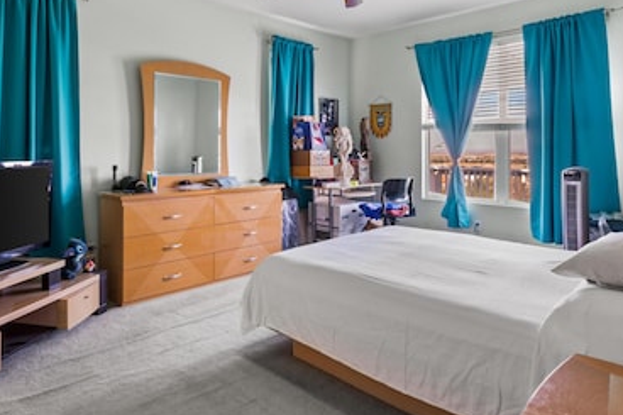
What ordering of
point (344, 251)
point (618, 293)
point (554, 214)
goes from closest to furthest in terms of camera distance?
point (618, 293) → point (344, 251) → point (554, 214)

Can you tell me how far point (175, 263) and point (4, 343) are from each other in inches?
52.8

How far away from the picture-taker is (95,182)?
11.9ft

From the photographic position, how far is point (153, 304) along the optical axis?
357 centimetres

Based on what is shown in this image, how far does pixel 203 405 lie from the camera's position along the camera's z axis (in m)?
2.26

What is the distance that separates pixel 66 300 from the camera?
286 cm

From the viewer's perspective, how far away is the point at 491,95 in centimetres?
474

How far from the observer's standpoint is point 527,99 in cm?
435

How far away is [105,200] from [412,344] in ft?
8.72

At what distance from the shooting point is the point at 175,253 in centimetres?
378

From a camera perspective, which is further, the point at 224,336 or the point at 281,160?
the point at 281,160

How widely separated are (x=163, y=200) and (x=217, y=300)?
92 cm

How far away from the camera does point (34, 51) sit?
301cm

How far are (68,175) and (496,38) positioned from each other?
4.23 m

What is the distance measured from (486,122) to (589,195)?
1217 millimetres

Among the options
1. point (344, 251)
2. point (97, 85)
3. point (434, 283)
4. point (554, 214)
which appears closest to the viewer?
point (434, 283)

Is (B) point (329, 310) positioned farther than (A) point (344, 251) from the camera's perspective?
No

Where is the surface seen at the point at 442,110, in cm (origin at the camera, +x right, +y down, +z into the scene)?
(142, -109, 494)

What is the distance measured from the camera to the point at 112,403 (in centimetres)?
224

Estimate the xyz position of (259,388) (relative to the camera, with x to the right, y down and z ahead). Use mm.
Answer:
(-278, 903, 2422)

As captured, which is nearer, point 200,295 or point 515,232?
point 200,295

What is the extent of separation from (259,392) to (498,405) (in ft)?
3.72

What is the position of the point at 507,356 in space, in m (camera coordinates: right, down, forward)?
(0.70, 0.52, 1.77)
